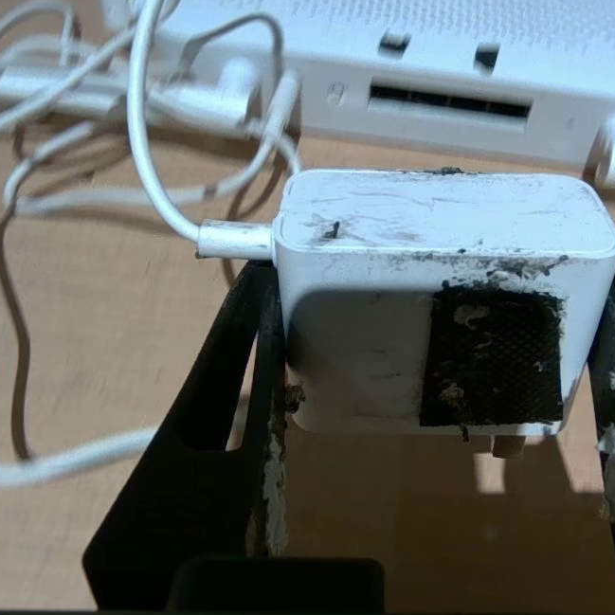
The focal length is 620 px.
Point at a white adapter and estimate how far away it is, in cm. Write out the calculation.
Pixel: (445, 265)
Endpoints: (281, 298), (602, 303)
Span in pixels = √((602 - 281)² + (303 - 298)²) = 321 px
Physical span ≈ 5.5 cm
Distance from the camera = focal length · physical span / span in pixels = 620 · 5.5 / 321 = 10.6 cm
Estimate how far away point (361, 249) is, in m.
0.098
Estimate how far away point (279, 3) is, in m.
0.208
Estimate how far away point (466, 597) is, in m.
0.150
